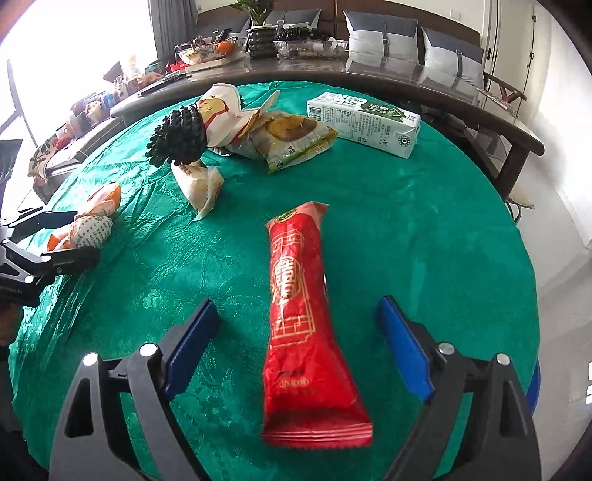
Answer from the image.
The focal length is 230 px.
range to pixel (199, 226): 15.5 cm
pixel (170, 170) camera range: 20.1 cm
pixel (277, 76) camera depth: 38.0 cm
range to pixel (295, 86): 36.4 cm
